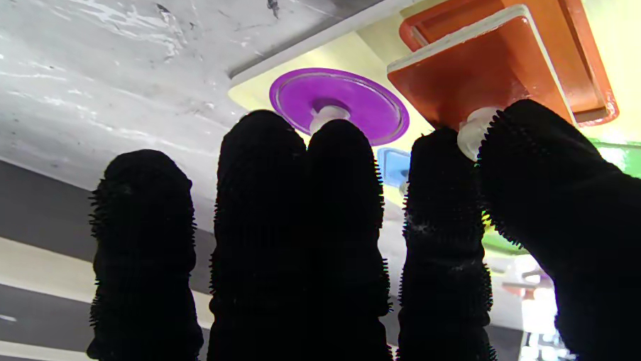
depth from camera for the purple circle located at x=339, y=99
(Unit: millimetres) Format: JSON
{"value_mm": 130}
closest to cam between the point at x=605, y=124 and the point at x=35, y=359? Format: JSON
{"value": "point at x=605, y=124"}
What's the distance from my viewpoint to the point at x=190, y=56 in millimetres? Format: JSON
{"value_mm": 137}
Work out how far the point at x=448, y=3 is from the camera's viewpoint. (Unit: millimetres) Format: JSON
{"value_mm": 87}
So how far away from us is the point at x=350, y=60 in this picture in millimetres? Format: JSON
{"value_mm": 112}
